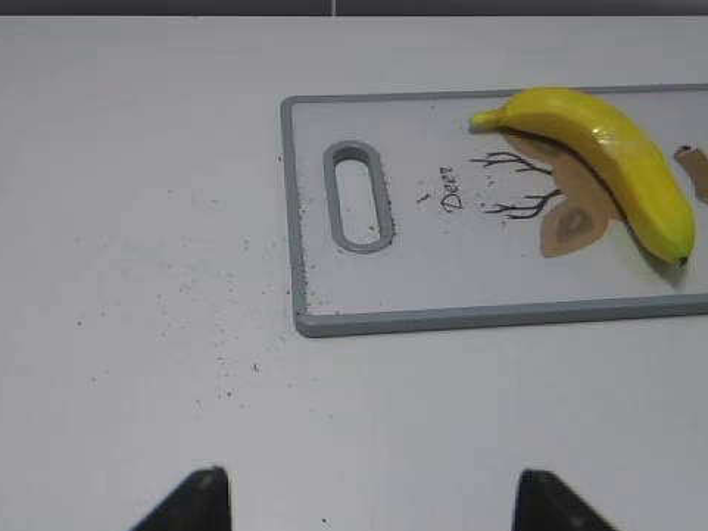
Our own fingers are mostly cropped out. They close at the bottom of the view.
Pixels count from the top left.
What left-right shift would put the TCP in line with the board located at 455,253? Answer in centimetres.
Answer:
5.6 centimetres to the right
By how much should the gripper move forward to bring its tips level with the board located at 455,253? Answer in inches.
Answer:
About 13.5 inches
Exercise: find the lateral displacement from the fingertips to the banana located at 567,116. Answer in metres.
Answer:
0.136 metres to the right
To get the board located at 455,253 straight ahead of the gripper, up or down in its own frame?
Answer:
Down
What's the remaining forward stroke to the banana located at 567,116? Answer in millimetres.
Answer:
About 411 millimetres
